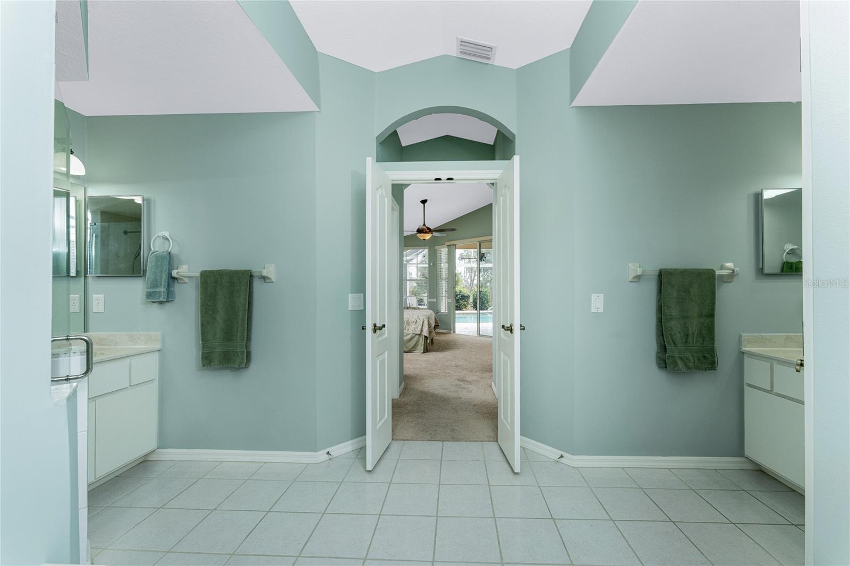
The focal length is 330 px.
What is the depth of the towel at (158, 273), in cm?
223.5
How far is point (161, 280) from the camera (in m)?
2.195
